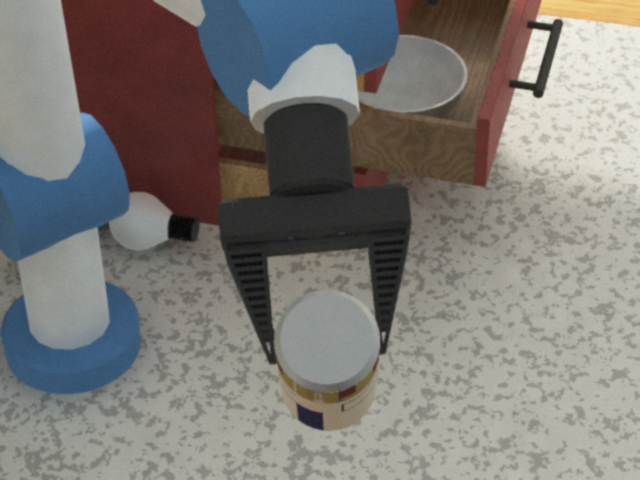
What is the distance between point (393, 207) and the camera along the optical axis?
1146mm

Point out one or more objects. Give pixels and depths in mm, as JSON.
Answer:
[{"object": "can", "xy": [327, 359], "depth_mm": 1068}]

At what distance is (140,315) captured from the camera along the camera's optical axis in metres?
1.667

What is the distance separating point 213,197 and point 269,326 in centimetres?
61.8

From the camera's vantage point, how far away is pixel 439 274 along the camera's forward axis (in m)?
1.705

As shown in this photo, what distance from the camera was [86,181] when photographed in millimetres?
1468

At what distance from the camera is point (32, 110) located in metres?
1.408

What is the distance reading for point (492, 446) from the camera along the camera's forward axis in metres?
1.539

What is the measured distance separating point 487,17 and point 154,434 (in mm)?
607

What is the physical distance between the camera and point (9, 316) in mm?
1619

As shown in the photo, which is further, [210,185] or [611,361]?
[210,185]

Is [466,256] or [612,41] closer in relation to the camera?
[466,256]

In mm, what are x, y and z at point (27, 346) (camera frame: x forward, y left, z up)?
(1589, 269, -98)

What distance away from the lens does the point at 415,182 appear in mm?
1809

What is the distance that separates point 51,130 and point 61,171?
43 millimetres

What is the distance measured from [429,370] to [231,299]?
21.2cm

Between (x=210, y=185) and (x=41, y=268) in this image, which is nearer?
(x=41, y=268)

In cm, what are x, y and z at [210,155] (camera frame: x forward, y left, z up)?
(170.1, 10.8, 8.3)
